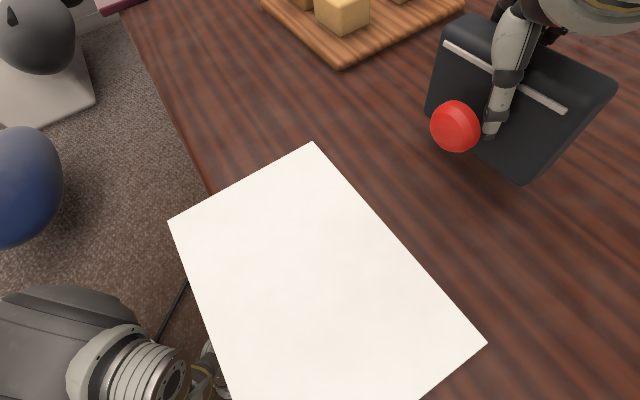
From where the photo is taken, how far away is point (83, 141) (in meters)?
1.548

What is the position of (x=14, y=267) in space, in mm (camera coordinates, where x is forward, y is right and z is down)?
(1188, -1244, 275)

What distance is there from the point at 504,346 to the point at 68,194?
174.4 cm

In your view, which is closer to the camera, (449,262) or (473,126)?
(473,126)

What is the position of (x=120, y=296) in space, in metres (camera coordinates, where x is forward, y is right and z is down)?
(1.068, -0.730, 0.353)

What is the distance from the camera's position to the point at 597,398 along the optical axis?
0.702 ft

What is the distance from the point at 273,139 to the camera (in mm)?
390

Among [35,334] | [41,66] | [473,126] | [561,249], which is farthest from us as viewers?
[41,66]

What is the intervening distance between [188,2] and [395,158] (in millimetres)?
606

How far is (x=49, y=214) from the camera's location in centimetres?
103.1

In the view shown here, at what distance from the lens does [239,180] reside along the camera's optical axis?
36.0cm

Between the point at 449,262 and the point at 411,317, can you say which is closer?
the point at 411,317

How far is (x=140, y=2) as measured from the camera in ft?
2.155

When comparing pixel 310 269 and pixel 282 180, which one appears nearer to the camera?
pixel 310 269

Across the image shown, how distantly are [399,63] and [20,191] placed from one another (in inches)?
50.08

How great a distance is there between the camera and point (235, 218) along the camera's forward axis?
32.9 centimetres

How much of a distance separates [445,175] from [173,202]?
47.89 inches

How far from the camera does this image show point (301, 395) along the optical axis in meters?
0.234

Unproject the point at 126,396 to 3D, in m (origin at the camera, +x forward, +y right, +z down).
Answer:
(0.428, -0.284, 0.288)

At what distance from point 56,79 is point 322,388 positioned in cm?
203.1

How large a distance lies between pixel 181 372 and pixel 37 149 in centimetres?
113.7

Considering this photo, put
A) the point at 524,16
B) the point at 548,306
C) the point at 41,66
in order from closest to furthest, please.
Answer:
the point at 524,16
the point at 548,306
the point at 41,66

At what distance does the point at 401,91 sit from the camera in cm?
40.9
